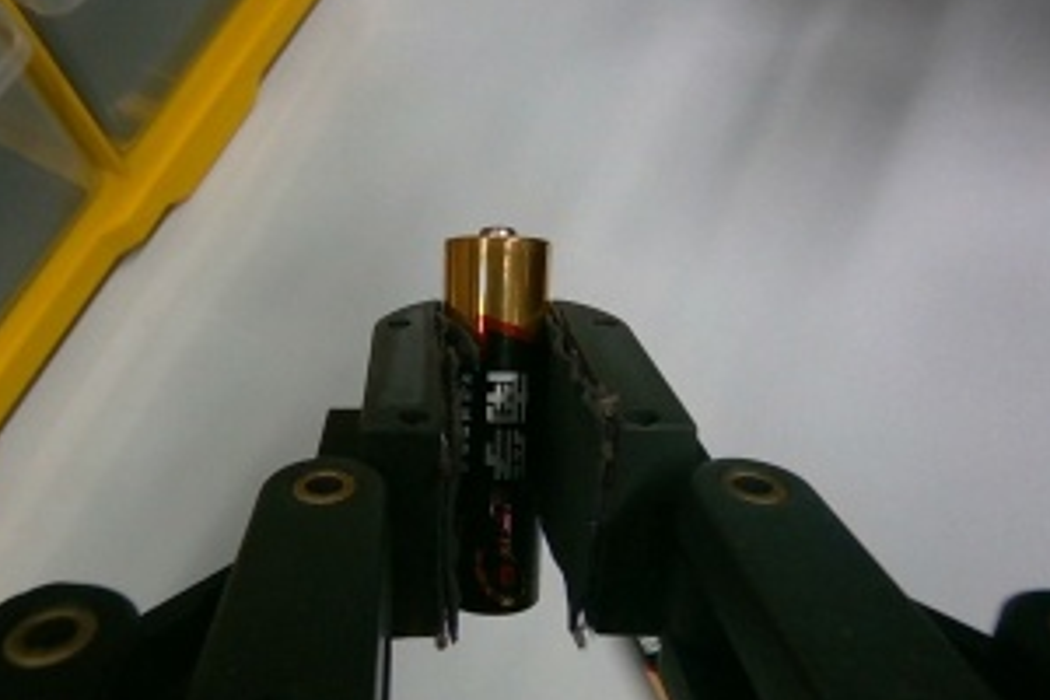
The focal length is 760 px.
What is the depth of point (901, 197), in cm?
27.1
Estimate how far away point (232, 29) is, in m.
0.277
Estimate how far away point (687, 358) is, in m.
0.251
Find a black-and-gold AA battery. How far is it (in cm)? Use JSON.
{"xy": [491, 260], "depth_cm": 8.7}
